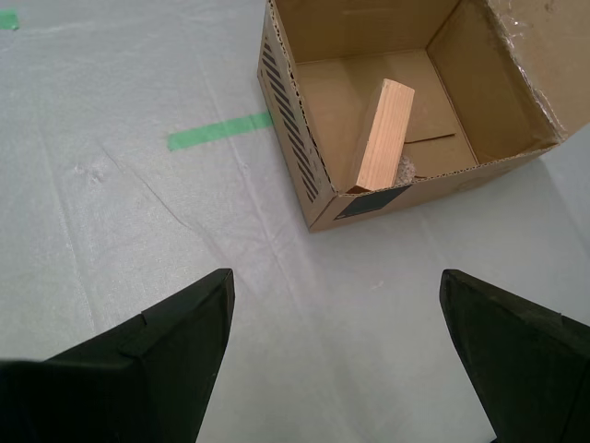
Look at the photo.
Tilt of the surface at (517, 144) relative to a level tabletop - 87°
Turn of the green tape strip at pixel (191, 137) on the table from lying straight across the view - 22°
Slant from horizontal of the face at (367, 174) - 4°
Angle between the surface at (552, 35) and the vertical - 37°
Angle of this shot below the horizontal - 70°
